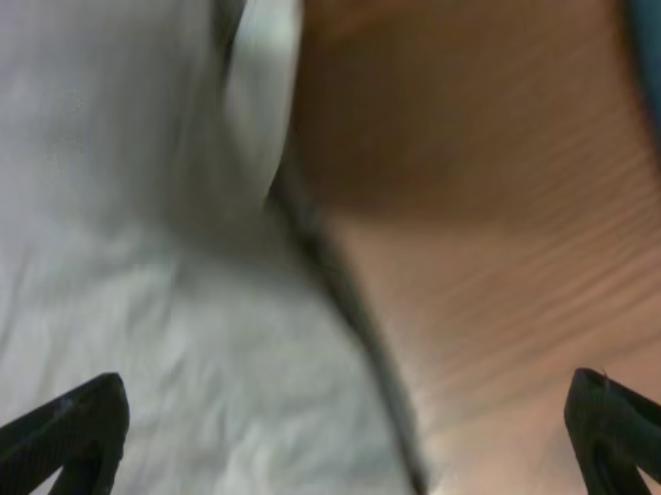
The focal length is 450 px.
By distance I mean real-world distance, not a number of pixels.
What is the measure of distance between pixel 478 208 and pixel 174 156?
120 mm

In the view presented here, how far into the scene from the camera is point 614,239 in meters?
0.174

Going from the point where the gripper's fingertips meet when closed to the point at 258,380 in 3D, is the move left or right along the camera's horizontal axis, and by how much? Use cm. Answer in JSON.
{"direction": "left", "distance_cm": 3.1}

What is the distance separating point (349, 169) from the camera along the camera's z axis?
173mm

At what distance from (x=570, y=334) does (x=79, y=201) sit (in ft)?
0.663

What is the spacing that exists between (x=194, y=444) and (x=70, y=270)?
0.085 meters

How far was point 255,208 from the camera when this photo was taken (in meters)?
0.175

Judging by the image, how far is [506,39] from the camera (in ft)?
0.551

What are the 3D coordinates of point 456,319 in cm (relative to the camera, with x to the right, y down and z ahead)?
(5.1, 2.9, 17.8)

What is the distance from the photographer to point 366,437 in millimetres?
182

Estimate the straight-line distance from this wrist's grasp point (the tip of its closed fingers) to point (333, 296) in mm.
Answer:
84

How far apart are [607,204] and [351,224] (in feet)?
0.335

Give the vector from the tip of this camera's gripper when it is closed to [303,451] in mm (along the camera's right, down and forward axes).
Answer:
(-13, 49, 87)

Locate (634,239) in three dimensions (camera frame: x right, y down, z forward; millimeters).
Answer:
(122, -3, 174)

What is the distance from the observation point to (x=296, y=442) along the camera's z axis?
182mm

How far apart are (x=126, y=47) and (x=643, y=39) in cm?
19.4

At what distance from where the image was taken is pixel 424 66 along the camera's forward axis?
169 mm

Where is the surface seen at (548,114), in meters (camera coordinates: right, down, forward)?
(0.085, -0.052, 0.170)

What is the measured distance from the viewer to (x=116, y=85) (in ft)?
0.561

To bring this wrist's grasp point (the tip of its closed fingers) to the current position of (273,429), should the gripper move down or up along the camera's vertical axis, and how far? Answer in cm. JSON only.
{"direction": "down", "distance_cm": 3.9}

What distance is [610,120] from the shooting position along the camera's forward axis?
17.0cm

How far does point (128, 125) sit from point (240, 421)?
124mm
